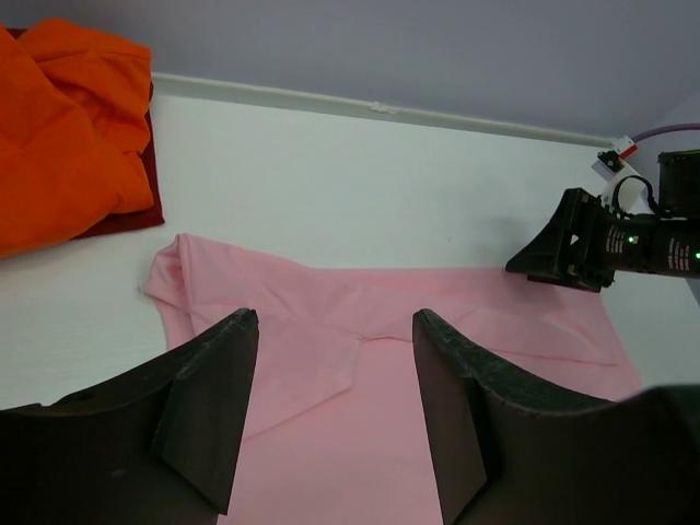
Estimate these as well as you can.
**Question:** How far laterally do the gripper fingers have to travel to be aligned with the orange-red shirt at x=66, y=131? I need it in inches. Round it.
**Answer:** 10 inches left

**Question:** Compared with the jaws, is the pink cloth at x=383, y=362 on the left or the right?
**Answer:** Right

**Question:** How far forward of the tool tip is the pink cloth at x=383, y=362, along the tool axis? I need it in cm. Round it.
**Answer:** 12 centimeters

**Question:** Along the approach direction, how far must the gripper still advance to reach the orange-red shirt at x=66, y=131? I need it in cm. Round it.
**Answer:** 25 centimeters

